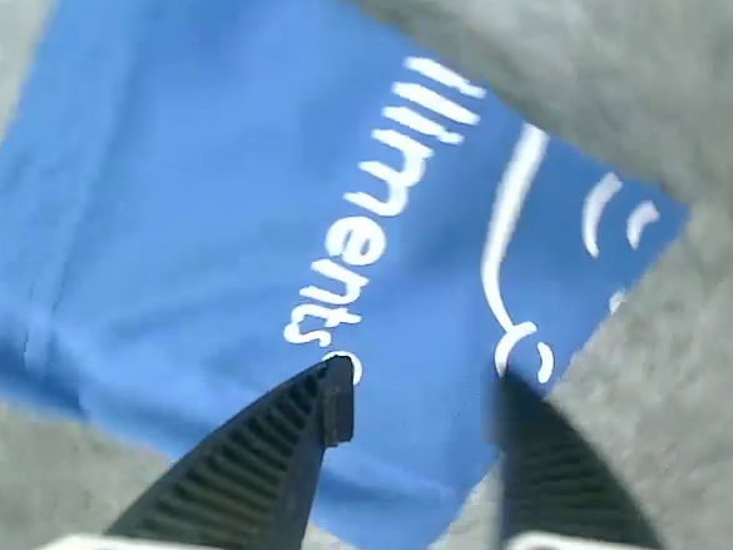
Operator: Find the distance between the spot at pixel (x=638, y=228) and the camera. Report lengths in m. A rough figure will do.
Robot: 0.16
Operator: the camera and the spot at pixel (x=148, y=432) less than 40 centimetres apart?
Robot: Yes.
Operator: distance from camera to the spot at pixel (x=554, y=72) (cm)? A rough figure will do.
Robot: 16
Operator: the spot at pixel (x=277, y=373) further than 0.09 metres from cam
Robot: Yes.
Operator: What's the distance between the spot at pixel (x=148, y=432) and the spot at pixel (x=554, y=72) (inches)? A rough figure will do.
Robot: 7
